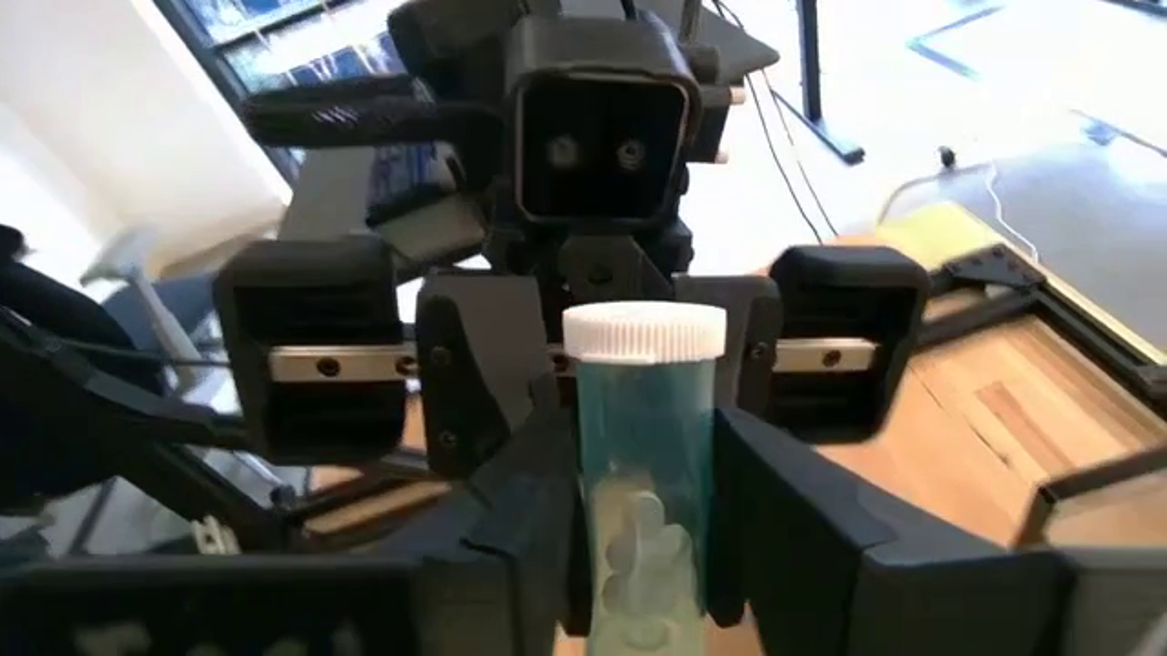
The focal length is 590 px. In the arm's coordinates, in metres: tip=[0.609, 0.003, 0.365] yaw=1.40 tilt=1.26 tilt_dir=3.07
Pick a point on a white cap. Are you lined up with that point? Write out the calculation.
White cap: pixel (642, 332)
Going straight down, the gripper lands at: (652, 429)
Offset right in the image ≈ 0.005 m
Offset up in the image ≈ -0.004 m
Image right, in the arm's axes = (cos(yaw), sin(yaw)) = (cos(1.40), sin(1.40)) = (0.170, 0.985)
Image up, in the arm's axes = (-sin(yaw), cos(yaw)) = (-0.985, 0.170)
Move = offset right × image right + offset up × image up = 0.005 × (0.170, 0.985) + (-0.004) × (-0.985, 0.170) = (0.005, 0.004) m
Goal = tip + move = (0.609, 0.003) + (0.005, 0.004) = (0.614, 0.007) m
Distance to move = √(0.005² + 0.004²) = 0.006 m
Lined up (within 0.02 m)? 0.006 < 0.02, so yes
